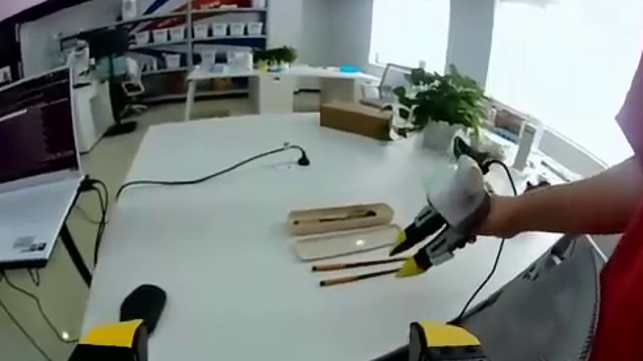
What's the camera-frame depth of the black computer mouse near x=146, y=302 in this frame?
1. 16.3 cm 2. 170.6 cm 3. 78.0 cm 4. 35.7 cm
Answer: 4
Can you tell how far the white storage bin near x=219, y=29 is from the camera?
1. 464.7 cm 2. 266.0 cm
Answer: 1
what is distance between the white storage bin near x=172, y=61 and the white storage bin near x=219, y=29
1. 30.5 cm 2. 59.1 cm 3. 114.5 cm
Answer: 3
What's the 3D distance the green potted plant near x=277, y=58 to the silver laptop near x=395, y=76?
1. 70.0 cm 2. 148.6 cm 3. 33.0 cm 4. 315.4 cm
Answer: 2
